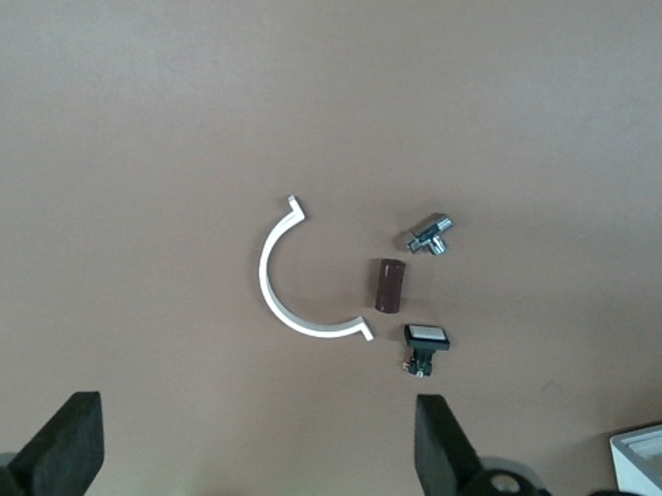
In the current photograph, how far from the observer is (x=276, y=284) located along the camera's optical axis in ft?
2.164

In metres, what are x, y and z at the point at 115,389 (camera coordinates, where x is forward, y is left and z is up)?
(0.681, 0.281, -0.185)

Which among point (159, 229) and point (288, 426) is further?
point (288, 426)

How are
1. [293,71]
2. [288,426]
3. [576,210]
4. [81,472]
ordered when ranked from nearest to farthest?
[81,472] → [293,71] → [576,210] → [288,426]

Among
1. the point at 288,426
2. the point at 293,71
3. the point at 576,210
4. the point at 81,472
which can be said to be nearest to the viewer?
the point at 81,472

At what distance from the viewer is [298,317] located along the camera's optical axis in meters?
0.671

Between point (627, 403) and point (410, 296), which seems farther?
point (627, 403)

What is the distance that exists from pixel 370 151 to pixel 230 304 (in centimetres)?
25.5

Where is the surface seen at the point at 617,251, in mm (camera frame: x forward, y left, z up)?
(675, -349, -3)

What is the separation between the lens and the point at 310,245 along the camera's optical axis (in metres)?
0.650

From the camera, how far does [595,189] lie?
654mm

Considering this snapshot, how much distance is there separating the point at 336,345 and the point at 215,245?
19.8 cm

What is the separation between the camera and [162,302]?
0.657 meters

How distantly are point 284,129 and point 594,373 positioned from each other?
503 millimetres

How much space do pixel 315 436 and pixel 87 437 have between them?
1.996 feet

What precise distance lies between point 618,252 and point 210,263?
0.501m

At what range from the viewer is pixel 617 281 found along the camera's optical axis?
26.94 inches

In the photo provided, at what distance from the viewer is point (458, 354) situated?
0.696 metres

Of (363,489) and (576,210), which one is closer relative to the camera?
(576,210)

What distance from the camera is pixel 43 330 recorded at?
65.6 centimetres

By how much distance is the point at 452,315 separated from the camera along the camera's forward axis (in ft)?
2.239

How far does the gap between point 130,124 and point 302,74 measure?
0.684ft

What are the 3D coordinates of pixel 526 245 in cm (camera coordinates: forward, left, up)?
(66.6, -23.7, 0.3)
